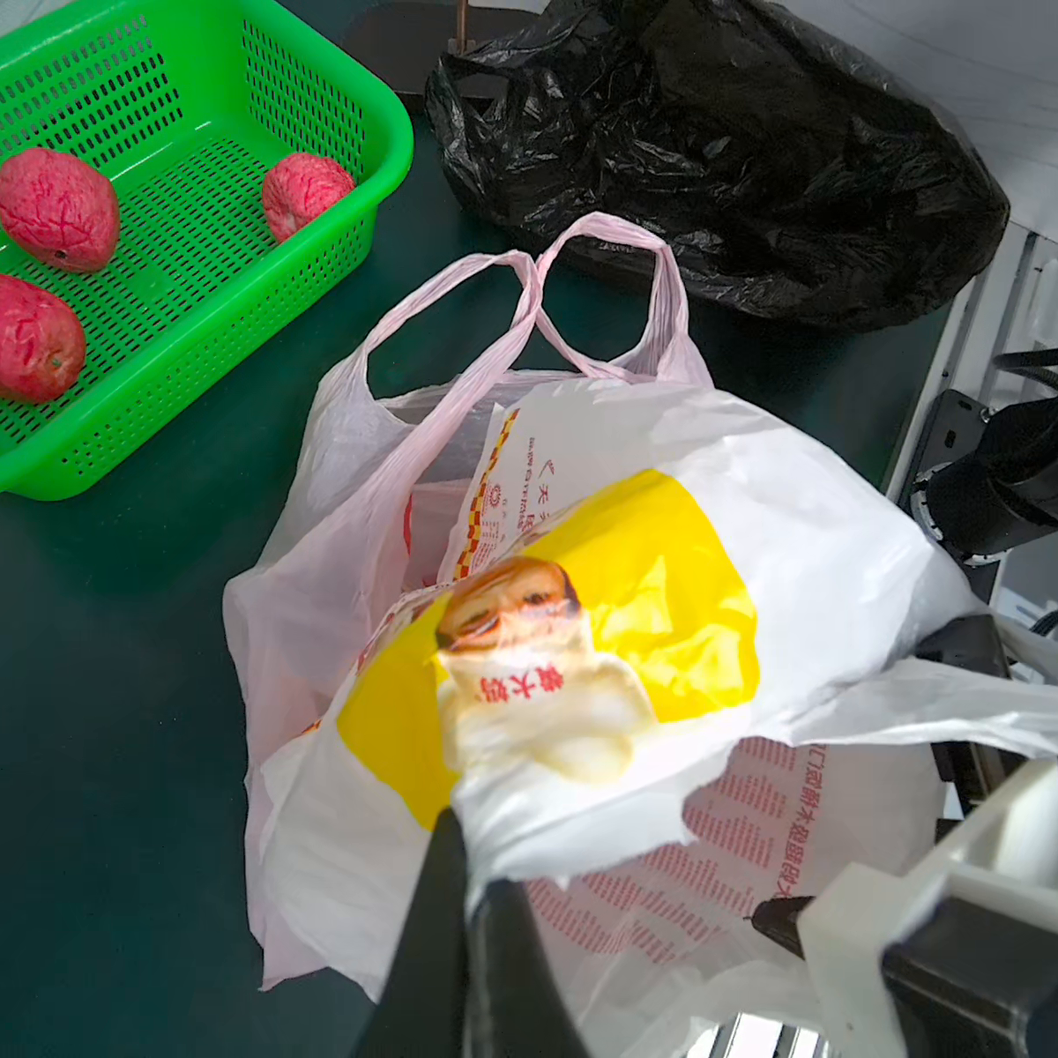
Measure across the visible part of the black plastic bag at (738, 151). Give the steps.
Real size ≈ 36.3 cm
Opposite edges: (439, 65), (1003, 227)
Size in pixels = √((1003 − 439)² + (227 − 65)²) = 587 px
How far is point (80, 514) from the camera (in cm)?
38.3
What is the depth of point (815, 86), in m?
0.364
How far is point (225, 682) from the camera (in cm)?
35.4
